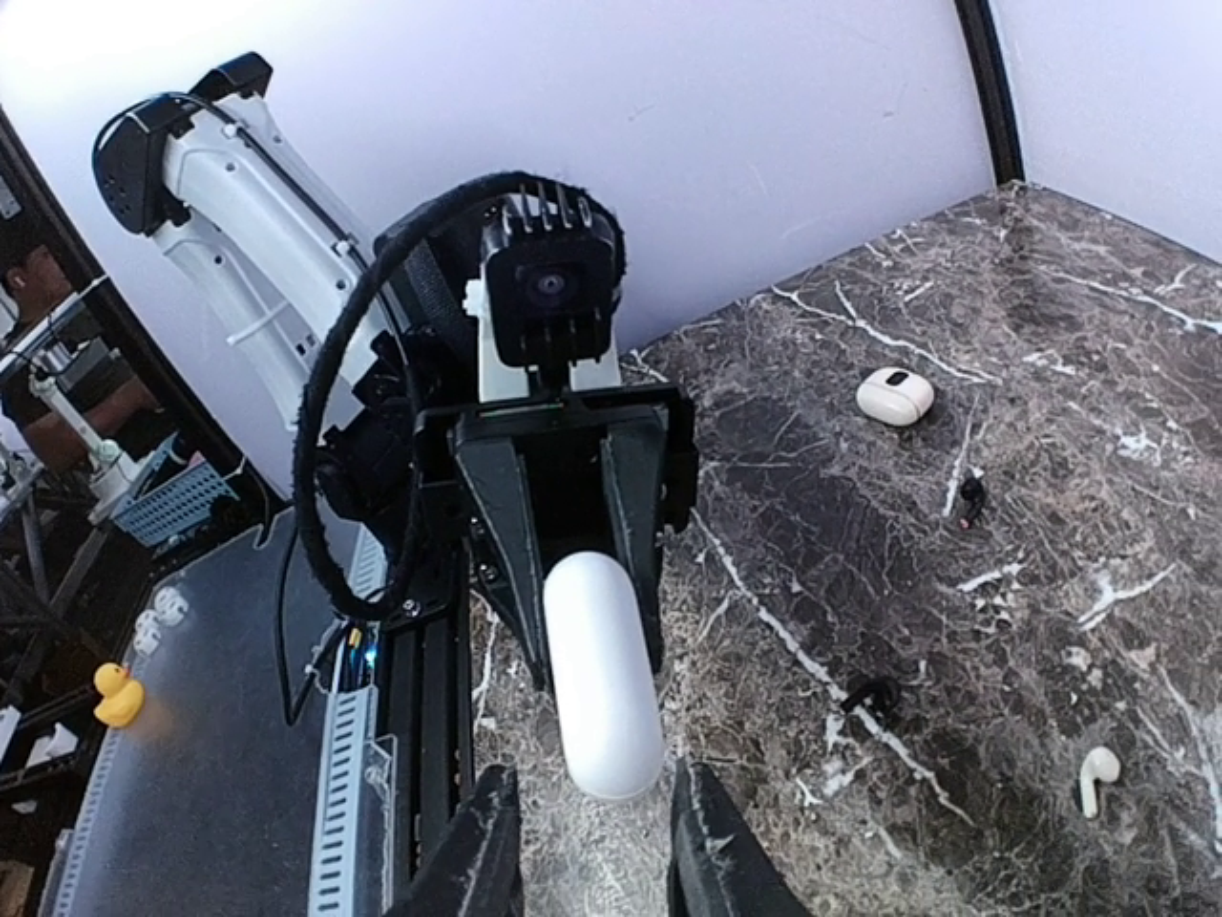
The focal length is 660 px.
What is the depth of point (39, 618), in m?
2.367
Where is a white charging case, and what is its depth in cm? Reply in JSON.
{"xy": [892, 396], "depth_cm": 41.3}
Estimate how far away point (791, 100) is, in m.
0.593
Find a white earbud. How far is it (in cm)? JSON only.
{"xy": [1100, 765], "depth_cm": 20.2}
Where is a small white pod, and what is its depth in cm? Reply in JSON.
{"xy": [608, 711], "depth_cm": 14.0}
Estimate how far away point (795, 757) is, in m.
0.289
